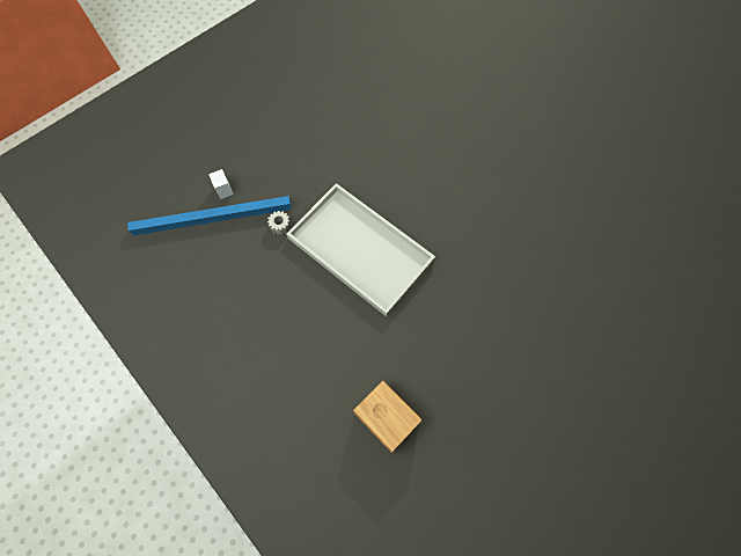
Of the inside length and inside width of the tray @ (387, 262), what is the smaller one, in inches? 4
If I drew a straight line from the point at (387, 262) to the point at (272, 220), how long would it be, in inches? 7
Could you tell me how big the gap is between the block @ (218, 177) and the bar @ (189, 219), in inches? 1
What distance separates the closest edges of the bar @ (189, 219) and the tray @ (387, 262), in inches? 1
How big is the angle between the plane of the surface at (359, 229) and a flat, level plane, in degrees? 0
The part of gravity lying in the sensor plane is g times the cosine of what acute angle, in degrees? 69
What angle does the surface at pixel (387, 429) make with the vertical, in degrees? 90
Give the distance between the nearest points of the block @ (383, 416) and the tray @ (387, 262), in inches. 3
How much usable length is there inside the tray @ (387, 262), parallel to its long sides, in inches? 7
